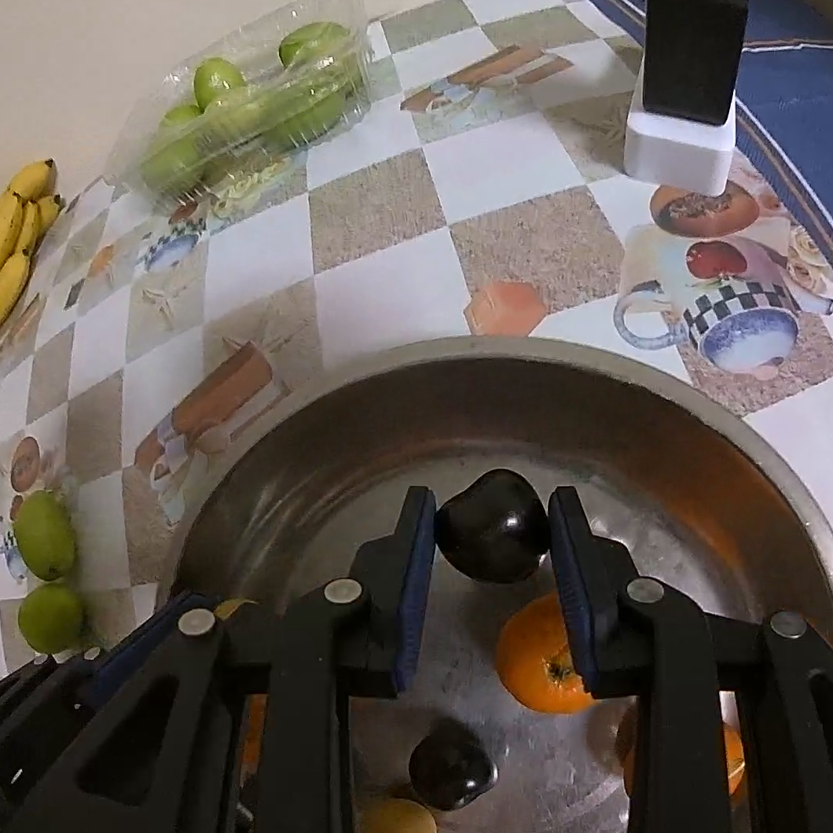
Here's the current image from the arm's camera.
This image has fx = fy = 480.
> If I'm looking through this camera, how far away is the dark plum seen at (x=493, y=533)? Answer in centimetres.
11 centimetres.
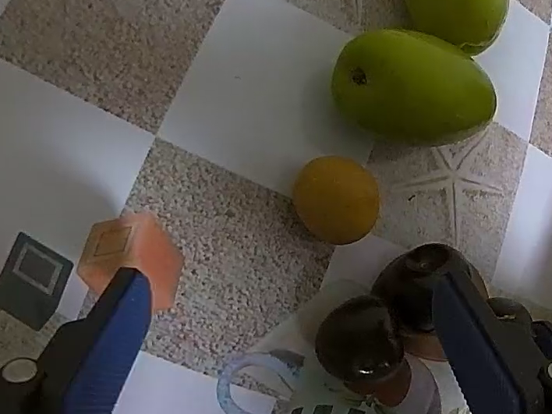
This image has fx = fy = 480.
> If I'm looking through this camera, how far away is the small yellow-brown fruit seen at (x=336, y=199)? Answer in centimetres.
13 centimetres.
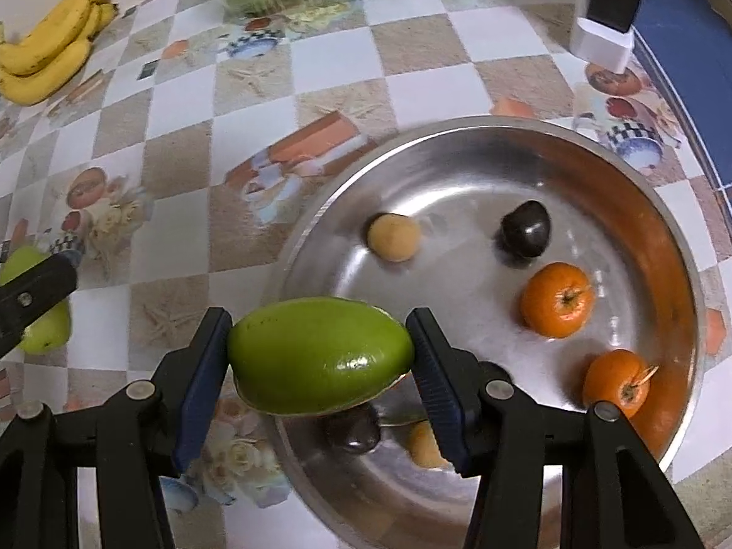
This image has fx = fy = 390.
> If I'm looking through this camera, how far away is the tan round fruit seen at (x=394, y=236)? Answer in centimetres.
20 centimetres.
